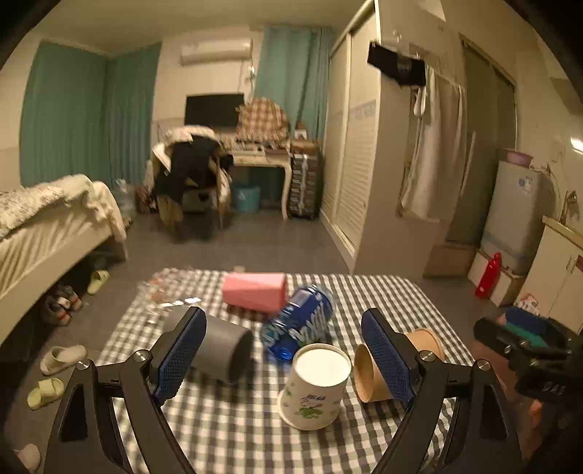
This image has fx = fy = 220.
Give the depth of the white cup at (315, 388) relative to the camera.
16.1 cm
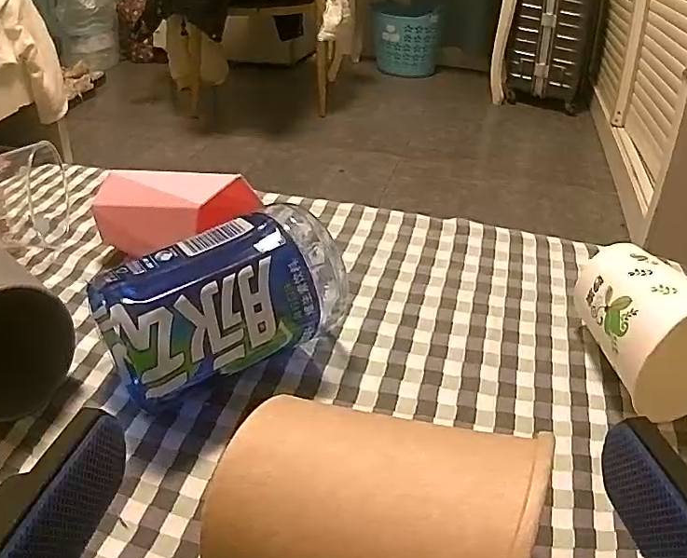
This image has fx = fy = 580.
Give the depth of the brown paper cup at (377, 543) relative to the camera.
13.3 cm
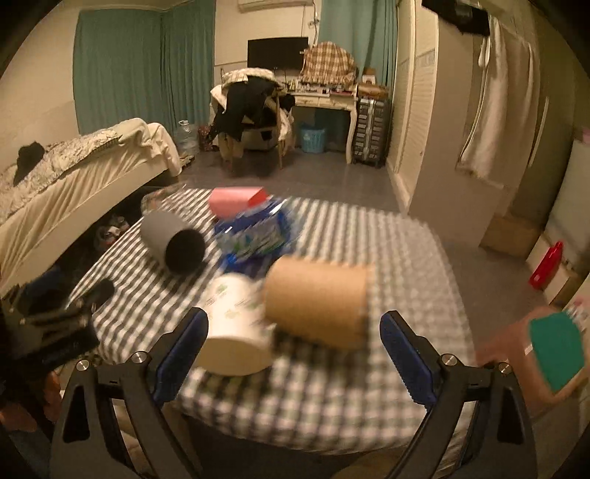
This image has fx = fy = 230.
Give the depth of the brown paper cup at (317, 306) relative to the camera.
18.2 cm
